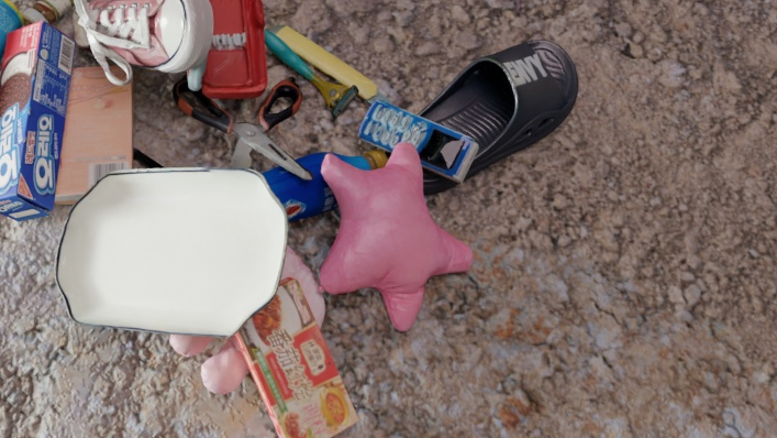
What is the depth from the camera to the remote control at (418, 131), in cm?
108.7
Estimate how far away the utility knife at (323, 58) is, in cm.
117.0
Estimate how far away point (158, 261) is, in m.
0.956
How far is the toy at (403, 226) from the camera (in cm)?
102.8
